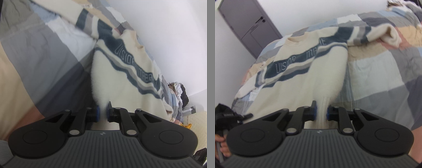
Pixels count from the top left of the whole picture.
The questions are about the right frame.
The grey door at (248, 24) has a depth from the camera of 42.8 in.
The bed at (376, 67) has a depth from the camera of 11.0 in.
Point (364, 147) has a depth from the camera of 1.6 in.
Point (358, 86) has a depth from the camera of 10.8 in.
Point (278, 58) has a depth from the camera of 19.2 in.
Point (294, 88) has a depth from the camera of 13.0 in.
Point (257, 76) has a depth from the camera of 22.3 in.
